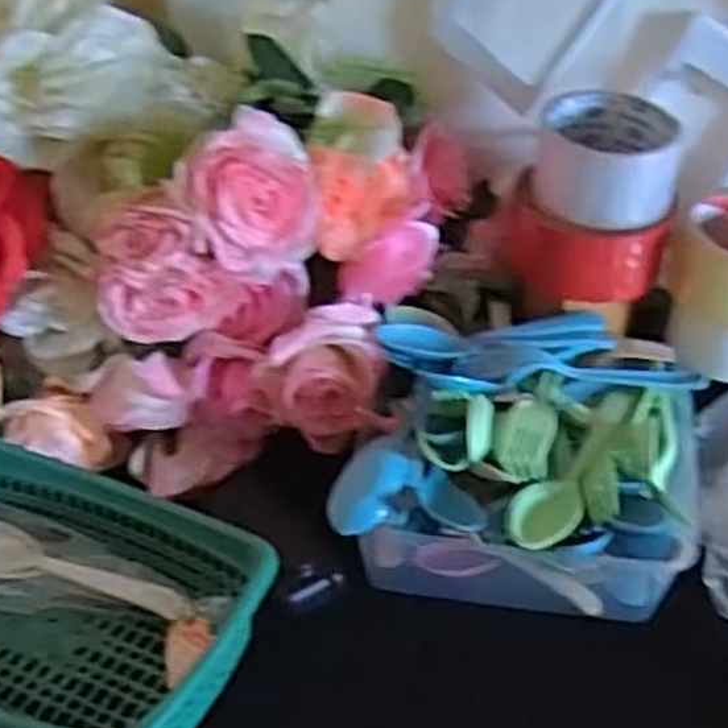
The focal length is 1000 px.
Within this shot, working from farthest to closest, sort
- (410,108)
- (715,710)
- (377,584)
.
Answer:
(410,108), (377,584), (715,710)

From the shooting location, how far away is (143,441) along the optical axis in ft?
2.143

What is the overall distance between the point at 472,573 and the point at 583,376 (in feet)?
0.481

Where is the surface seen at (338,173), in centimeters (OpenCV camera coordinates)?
(-1.4, -11.1, 61.2)

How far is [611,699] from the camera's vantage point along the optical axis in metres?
0.537

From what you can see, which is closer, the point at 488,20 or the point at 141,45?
the point at 141,45

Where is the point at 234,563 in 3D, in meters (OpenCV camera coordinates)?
(-0.071, 0.111, 0.549)

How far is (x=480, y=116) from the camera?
72.8 centimetres

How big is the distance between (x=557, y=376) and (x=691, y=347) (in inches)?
3.90

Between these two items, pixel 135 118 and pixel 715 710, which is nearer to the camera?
pixel 715 710

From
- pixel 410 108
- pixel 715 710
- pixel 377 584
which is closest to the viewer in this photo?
pixel 715 710

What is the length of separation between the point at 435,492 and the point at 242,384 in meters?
0.160

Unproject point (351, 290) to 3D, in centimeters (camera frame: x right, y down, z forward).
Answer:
(-0.7, -4.5, 64.9)

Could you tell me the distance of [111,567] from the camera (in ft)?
1.949

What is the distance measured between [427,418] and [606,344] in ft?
0.513

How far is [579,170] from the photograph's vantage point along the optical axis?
62.5 cm

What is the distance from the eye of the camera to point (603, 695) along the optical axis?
0.537m

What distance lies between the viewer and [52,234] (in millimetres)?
634

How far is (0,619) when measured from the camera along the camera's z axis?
579 millimetres

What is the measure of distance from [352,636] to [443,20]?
41.7 centimetres

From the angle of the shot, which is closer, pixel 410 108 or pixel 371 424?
pixel 371 424

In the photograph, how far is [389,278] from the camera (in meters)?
0.653

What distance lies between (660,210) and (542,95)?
122mm
